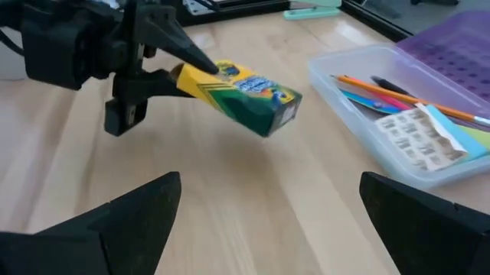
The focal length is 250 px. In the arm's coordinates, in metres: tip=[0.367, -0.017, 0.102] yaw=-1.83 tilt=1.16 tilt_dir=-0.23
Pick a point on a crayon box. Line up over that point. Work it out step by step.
Crayon box: at (239, 88)
Spot straight below the gripper: (271, 269)
Gap right in the image ≈ -0.018 m
Gap up in the image ≈ 0.116 m
Image right, in the arm's axes = (cos(yaw), sin(yaw)) = (cos(-1.83), sin(-1.83)) = (-0.256, -0.967)
Image up, in the arm's axes = (-sin(yaw), cos(yaw)) = (0.967, -0.256)
Move = gap right · image right + gap up · image up = -0.018 · (-0.256, -0.967) + 0.116 · (0.967, -0.256) = (0.117, -0.012) m
New position = tip + move = (0.367, -0.017) + (0.117, -0.012) = (0.484, -0.029) m
Distance to move = √(0.117² + (-0.012)²) = 0.118 m
Lined up before moving (within 0.02 m)? 0.118 ≥ 0.02, so no
